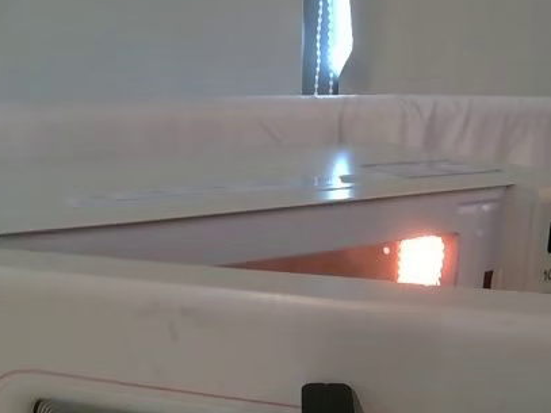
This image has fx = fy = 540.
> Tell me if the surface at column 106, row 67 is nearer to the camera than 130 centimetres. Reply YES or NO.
YES
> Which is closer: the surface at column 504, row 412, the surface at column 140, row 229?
The nearer one is the surface at column 504, row 412.
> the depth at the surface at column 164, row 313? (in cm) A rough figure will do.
Roughly 18 centimetres.
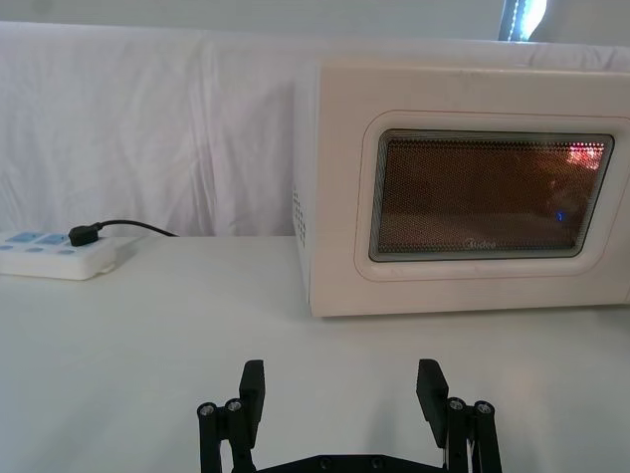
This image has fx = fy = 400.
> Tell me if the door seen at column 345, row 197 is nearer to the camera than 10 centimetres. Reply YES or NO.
NO
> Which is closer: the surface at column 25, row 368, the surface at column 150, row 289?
The nearer one is the surface at column 25, row 368.
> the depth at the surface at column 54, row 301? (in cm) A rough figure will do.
Roughly 44 centimetres.
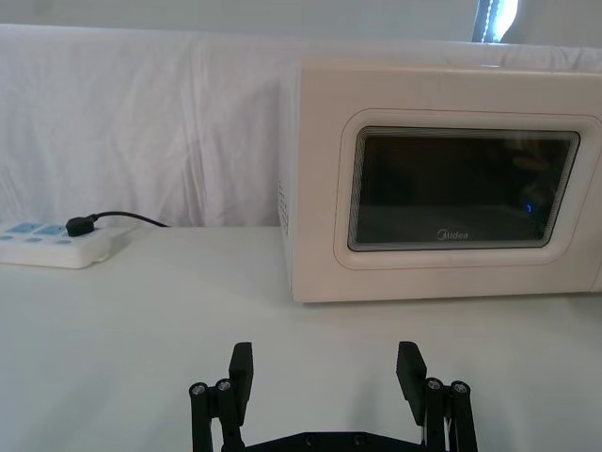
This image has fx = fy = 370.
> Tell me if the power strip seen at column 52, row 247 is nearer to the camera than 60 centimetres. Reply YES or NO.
YES
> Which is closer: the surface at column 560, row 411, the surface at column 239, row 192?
The nearer one is the surface at column 560, row 411.
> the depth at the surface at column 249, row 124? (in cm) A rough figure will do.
Roughly 64 centimetres.
